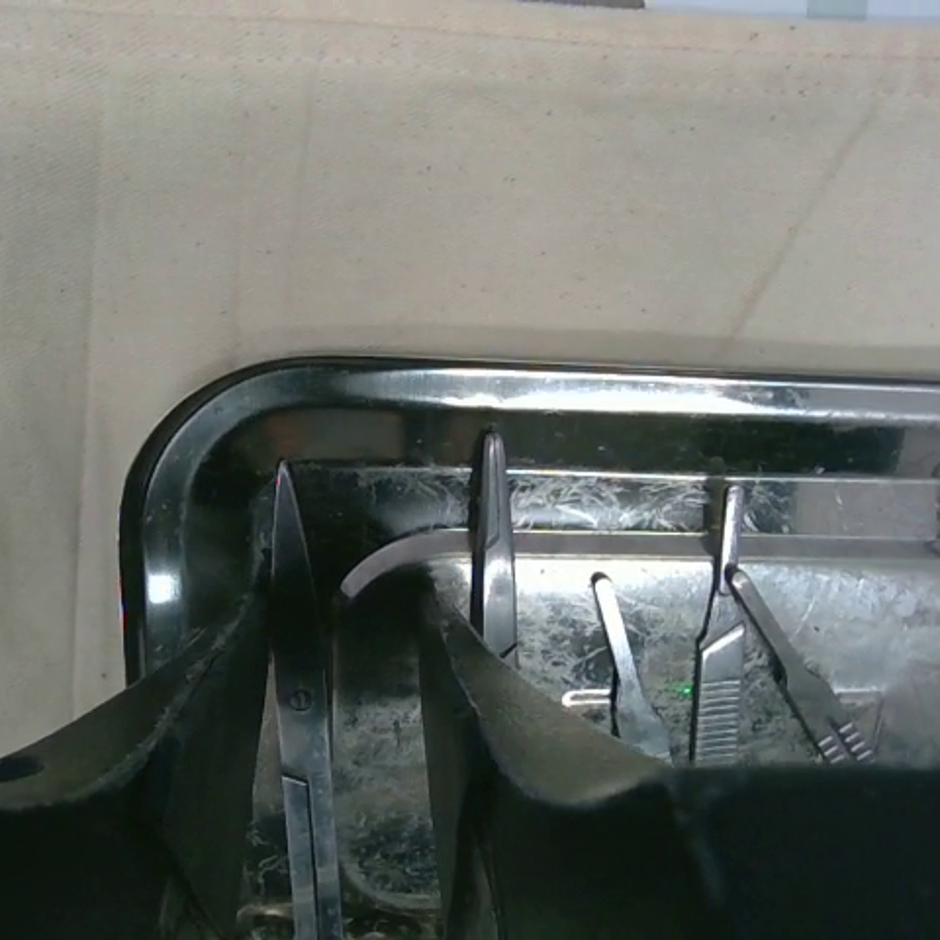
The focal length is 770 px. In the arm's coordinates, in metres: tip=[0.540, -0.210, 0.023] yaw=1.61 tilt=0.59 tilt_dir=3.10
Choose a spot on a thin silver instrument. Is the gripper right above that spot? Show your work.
Thin silver instrument: pixel (641, 725)
Going straight down, the gripper lands at: (344, 598)
Offset right in the image: about 0.063 m
Offset up in the image: about -0.030 m
Image right, in the arm's axes = (cos(yaw), sin(yaw)) = (cos(1.61), sin(1.61)) = (-0.039, 0.999)
Image up, in the arm's axes = (-sin(yaw), cos(yaw)) = (-0.999, -0.039)
Move = offset right * image right + offset up * image up = 0.063 * (-0.039, 0.999) + (-0.030) * (-0.999, -0.039) = (0.028, 0.064) m
Target = tip + move = (0.540, -0.210) + (0.028, 0.064) = (0.568, -0.146) m
Length of the move = sqrt(0.028^2 + 0.064^2) = 0.070 m
Lined up (within 0.02 m)? 0.070 >= 0.02, so no
